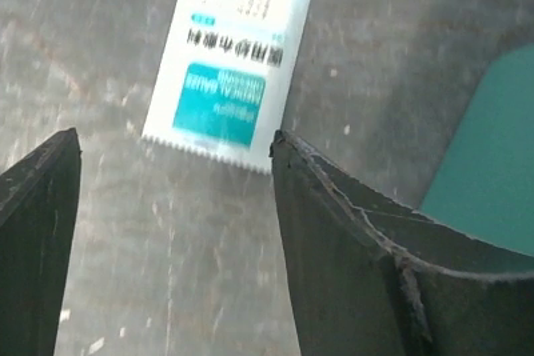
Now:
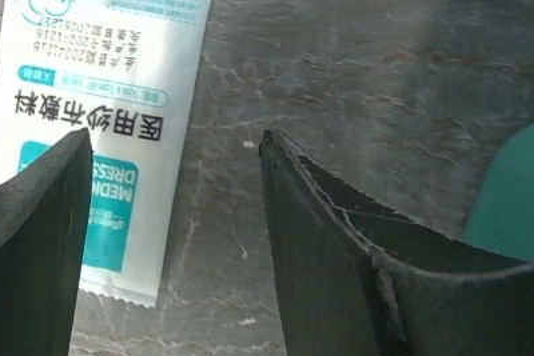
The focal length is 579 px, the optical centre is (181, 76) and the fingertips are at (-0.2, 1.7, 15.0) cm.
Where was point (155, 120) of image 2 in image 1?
[278, 52]
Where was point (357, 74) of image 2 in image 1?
[402, 33]
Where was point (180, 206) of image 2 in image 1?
[289, 109]
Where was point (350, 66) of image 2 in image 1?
[398, 28]
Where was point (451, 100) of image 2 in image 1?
[459, 53]
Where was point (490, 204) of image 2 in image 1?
[477, 113]
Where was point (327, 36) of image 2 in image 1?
[385, 9]
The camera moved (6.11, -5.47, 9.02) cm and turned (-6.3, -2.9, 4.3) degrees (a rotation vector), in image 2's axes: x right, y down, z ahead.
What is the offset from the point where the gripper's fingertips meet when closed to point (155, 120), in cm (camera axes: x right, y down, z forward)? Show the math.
In image 1: (278, 52)
Lens distortion: small
Without the rotation = (278, 52) rotated by (6.3, 2.9, -4.3) degrees = (305, -21)
Disparity in x = 305 - 155 = 150 px
Pixels from centre = 305 - 181 = 124 px
Depth = (focal length · move right - pixels from centre · move ahead) / disparity = (579 · 6.11 - 124 · 9.02) / 150 = (3537.69 - 1118.48) / 150 = 2419.21 / 150 = 16.1 cm
Right of the camera = (x - centre x) · depth / focal length = (155 - 181) · 16.1 / 579 = -0.7 cm
Down from the camera = (y - centre y) · depth / focal length = (120 - 76) · 16.1 / 579 = 1.2 cm
Offset = (right, down, depth) - fingertips = (-0.7, 1.2, 16.1) - (-0.2, 1.7, 15.0) = (-0.5, -0.5, 1.1) cm
Is that point where the fingertips would close? maybe
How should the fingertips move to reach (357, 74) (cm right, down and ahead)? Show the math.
In image 1: (402, 33)
Lens distortion: small
Without the rotation = (402, 33) rotated by (6.3, 2.9, -4.3) degrees = (434, -52)
Disparity in y = -52 - 74 = -126 px
Pixels from centre = -52 - 76 = -128 px
Depth = (focal length · move down - pixels from centre · move ahead) / disparity = (579 · (-5.47) - (-128) · 9.02) / (-126) = (-3167.13 - (-1154.56)) / (-126) = -2012.57 / (-126) = 16.0 cm
Right of the camera = (x - centre x) · depth / focal length = (357 - 181) · 16.0 / 579 = 4.9 cm
Down from the camera = (y - centre y) · depth / focal length = (74 - 76) · 16.0 / 579 = -0.1 cm
Offset = (right, down, depth) - fingertips = (4.9, -0.1, 16.0) - (-0.2, 1.7, 15.0) = (5.1, -1.8, 1.0) cm
Is that point where the fingertips would close? no
